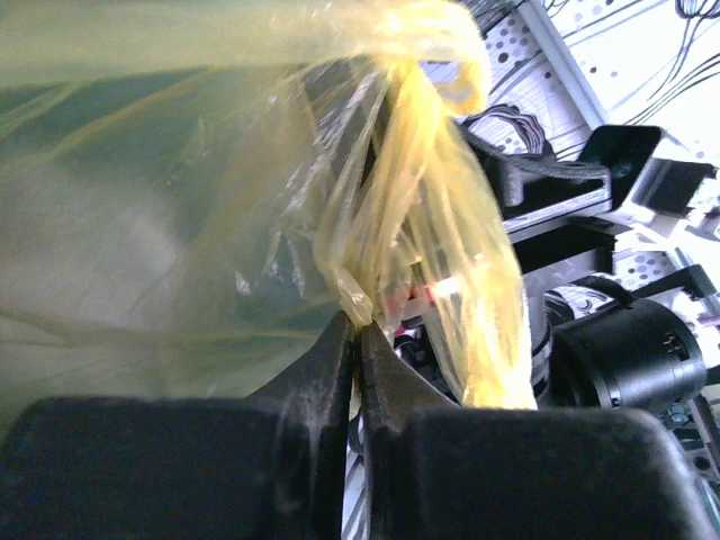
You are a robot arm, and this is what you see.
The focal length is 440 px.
what is distance between pixel <594, 99> and pixel <513, 19>
(Unit: inches) Answer in JSON.

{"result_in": 7.1}

What depth would a depth sensor at the camera report for pixel <513, 19>, in inches? Answer in JSON.

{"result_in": 26.9}

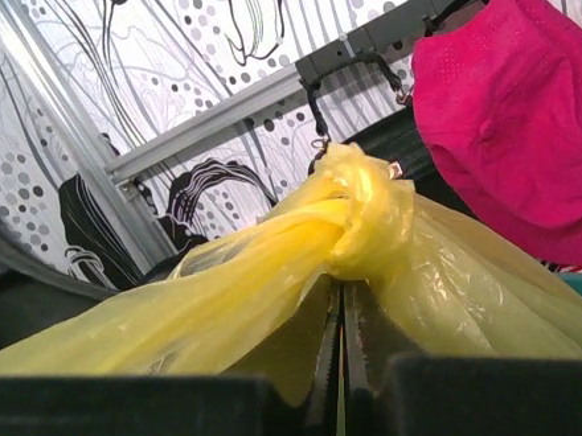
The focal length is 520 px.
what is distance between pixel <541, 218> and pixel <16, 106>
(Unit: inches) Answer in JSON.

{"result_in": 26.7}

What depth would a depth sensor at the camera report for pixel <52, 231>, in inches? Answer in JSON.

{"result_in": 28.6}

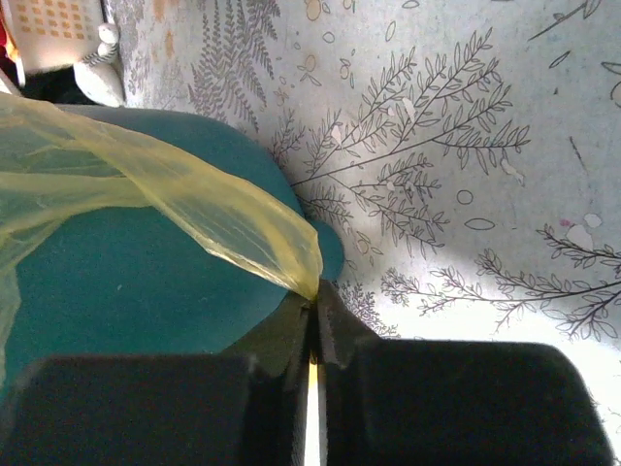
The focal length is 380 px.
what is distance between pixel <354, 225> and pixel <534, 149>
(Unit: inches) Answer in JSON.

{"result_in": 3.6}

What depth would a depth sensor at the camera report for pixel <158, 335>, in inches? Answer in JSON.

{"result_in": 5.1}

